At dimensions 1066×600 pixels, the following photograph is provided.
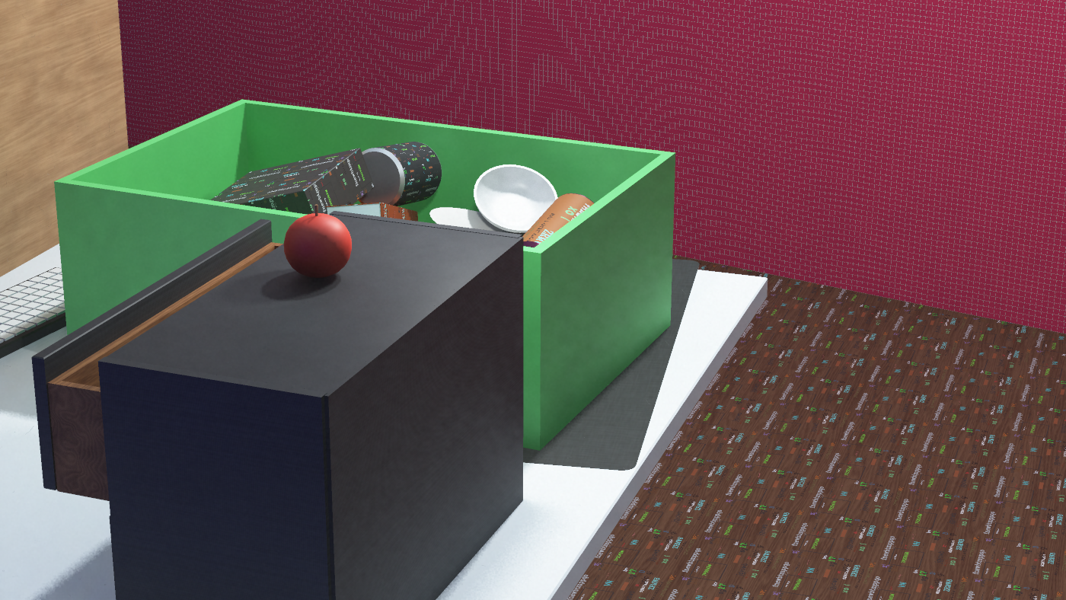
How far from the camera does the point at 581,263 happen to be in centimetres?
210.7

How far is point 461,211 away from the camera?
231.7cm

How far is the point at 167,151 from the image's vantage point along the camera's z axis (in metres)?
2.401

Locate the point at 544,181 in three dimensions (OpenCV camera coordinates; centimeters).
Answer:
(1.4, -14.1, 235.2)

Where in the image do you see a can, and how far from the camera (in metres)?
[402,173], 2.328 metres

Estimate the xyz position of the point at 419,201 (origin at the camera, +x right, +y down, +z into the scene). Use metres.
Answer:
(-0.144, -0.125, 2.492)

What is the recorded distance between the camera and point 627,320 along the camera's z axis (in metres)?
2.268

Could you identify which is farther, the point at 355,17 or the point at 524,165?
the point at 355,17

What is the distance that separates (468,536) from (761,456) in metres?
2.237

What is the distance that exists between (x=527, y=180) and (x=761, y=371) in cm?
215.4

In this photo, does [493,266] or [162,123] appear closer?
[493,266]

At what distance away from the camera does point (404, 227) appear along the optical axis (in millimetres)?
1895

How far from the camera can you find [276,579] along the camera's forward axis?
5.185 feet

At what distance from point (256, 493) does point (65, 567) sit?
14.19 inches

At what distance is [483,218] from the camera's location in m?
2.327

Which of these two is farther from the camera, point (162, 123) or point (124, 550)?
point (162, 123)

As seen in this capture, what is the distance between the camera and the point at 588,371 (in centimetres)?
217.7

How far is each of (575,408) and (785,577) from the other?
4.862 ft
